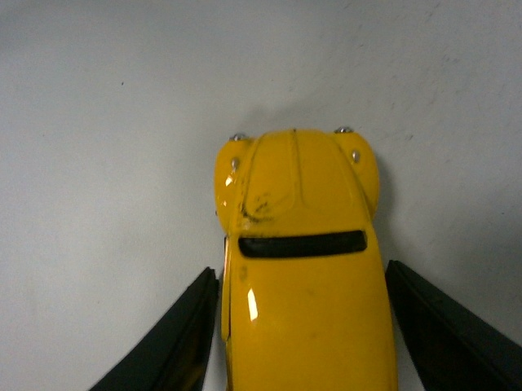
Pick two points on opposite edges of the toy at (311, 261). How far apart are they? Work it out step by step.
Actual size ≈ 4.1 cm
Opposite edges: (224, 265), (381, 258)
Size in pixels = √((381 − 224)² + (265 − 258)²) = 157 px
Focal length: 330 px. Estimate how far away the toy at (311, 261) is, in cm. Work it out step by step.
Depth = focal length × actual size ÷ size in pixels = 330 × 4.1 ÷ 157 = 8.6 cm
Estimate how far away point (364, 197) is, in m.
0.094
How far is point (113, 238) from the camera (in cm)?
11.4
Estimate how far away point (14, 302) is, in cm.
11.1
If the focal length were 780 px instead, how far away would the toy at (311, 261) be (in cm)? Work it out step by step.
Depth = focal length × actual size ÷ size in pixels = 780 × 4.1 ÷ 157 = 20.4 cm
